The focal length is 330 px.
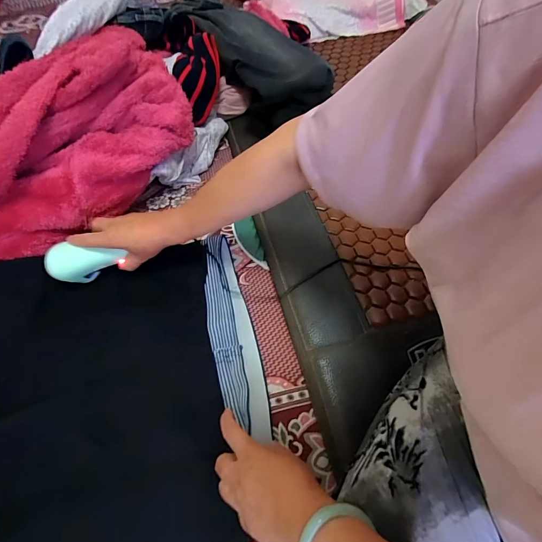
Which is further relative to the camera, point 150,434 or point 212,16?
point 212,16

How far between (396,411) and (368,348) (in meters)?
0.12

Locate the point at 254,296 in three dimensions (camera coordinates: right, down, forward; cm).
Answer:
(-2.8, 3.8, 54.2)

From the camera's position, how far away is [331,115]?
0.882 ft

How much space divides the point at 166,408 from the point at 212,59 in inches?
28.61

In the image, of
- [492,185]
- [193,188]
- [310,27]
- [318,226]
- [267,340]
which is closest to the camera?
[492,185]

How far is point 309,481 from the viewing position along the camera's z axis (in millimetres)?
338

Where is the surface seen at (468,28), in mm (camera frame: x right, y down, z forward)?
(101, -125, 160)

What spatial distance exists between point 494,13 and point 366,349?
41.5 cm

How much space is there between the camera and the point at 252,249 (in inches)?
23.31

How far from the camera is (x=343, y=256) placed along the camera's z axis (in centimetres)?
57.0

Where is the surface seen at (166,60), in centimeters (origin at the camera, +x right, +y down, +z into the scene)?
(-22.8, -46.3, 66.7)

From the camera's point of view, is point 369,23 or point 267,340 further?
point 369,23

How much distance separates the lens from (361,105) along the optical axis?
9.42 inches

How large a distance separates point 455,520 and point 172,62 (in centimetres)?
83.1

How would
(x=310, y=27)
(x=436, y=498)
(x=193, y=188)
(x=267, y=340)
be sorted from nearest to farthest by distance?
(x=436, y=498) → (x=267, y=340) → (x=193, y=188) → (x=310, y=27)

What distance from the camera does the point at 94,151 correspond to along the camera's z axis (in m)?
0.52

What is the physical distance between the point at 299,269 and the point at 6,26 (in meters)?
1.46

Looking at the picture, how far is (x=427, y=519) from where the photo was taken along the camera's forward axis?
31.2 centimetres

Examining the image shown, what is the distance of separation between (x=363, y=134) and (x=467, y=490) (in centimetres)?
32.3

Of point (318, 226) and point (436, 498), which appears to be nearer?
point (436, 498)

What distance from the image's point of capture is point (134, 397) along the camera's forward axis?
0.43 m

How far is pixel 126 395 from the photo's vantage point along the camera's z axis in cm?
43.1
